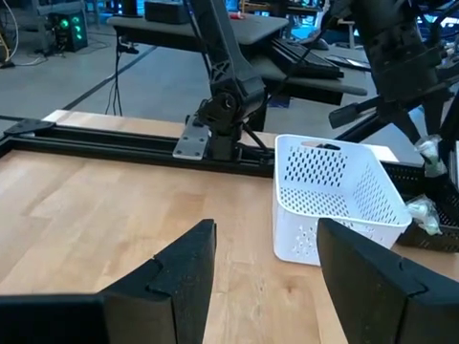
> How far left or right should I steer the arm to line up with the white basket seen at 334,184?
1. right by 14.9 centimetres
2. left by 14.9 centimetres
1.
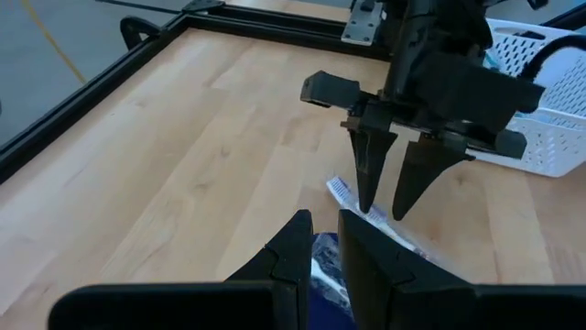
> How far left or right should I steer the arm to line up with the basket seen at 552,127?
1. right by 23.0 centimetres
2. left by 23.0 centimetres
1.
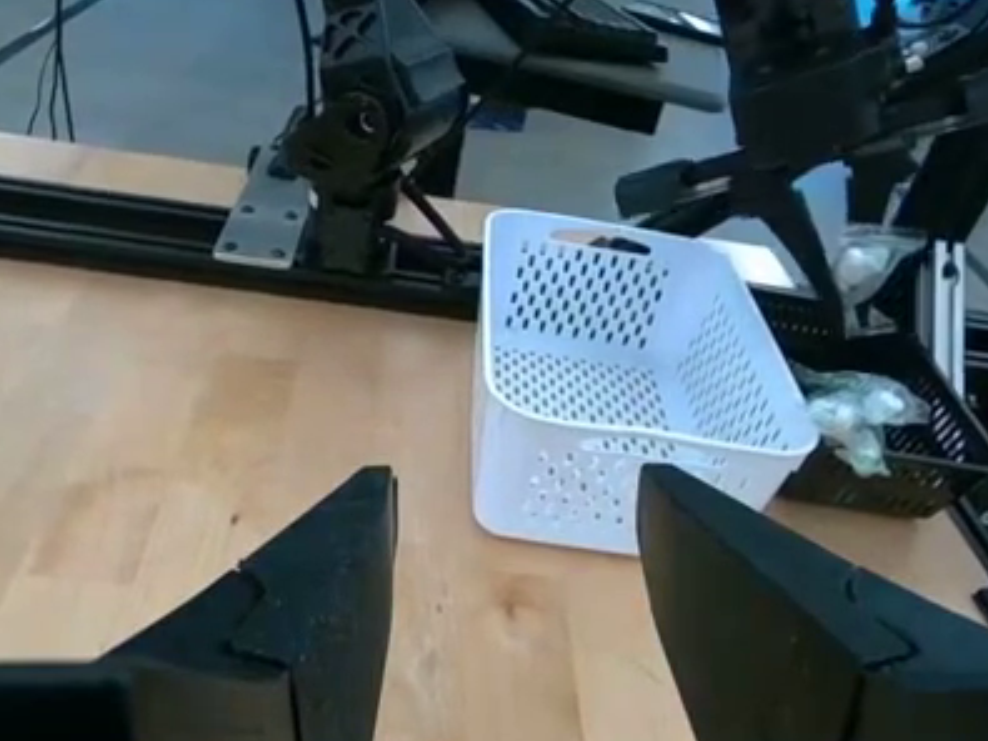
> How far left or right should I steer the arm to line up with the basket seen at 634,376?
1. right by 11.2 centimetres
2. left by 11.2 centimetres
1.
